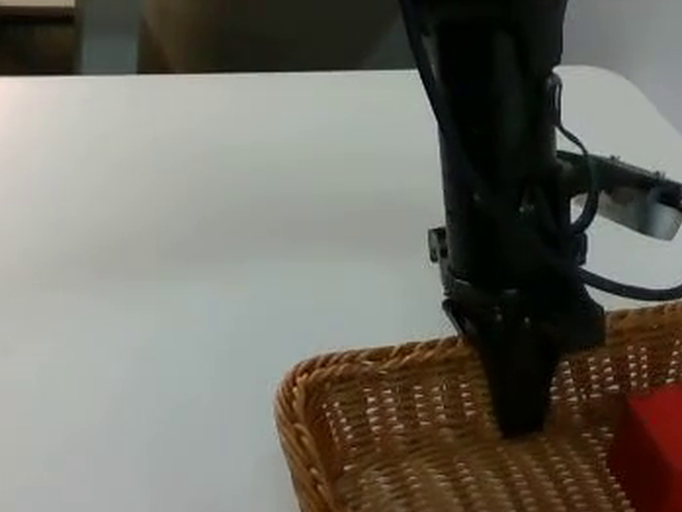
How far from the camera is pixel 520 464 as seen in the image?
63.7 centimetres

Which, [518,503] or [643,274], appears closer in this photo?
[518,503]

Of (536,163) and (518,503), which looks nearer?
(536,163)

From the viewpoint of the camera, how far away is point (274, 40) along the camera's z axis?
159.9 centimetres

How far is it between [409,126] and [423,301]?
0.21m

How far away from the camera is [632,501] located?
0.62 meters

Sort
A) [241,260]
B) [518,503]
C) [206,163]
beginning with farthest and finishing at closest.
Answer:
[206,163] > [241,260] > [518,503]

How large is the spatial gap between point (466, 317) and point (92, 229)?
0.890ft

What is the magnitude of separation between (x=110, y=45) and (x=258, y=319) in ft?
2.32

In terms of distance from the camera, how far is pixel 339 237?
2.599ft

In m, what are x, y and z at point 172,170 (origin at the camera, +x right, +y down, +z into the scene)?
(-0.113, -0.057, 0.812)

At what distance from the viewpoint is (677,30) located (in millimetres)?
989

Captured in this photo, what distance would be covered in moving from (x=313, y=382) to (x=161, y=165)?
281mm

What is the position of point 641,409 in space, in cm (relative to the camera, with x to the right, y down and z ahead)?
(15.6, 8.0, 61.2)

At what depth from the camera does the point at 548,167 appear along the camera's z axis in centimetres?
56.2

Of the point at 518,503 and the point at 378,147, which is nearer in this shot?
the point at 518,503

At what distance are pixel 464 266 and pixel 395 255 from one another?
21.5 centimetres

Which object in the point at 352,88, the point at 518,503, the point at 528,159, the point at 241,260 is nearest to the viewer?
the point at 528,159

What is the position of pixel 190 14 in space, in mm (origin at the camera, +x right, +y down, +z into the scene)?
(-214, -344, 1742)

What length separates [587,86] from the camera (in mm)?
1025

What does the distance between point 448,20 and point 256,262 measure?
0.27 m

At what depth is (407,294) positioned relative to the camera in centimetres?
75.9

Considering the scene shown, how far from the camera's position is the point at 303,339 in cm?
70.7
